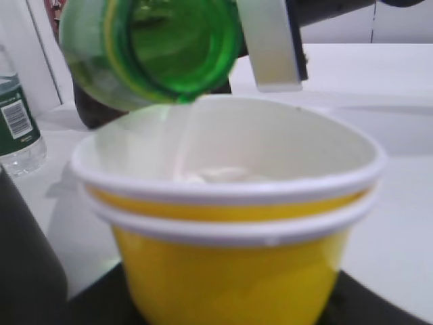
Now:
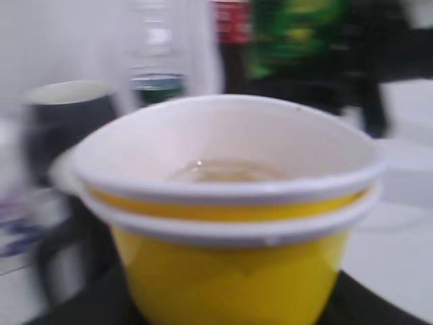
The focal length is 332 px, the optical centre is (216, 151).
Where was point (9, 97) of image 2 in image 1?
out of view
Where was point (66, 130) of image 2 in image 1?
out of view
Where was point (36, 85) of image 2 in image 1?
out of view
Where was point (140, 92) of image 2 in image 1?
out of view
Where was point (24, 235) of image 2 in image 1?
out of view
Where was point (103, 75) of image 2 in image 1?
out of view
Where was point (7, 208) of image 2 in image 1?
out of view
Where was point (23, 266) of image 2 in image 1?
out of view
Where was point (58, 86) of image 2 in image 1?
out of view
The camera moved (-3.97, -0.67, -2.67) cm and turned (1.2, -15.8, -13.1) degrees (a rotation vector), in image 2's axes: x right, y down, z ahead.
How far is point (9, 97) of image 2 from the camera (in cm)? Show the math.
Match in image 1: out of view, so can't triangulate
Depth by eye ≈ 37.0 cm
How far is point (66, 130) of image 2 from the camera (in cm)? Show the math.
Match in image 1: out of view, so can't triangulate
Depth by eye ≈ 30.4 cm
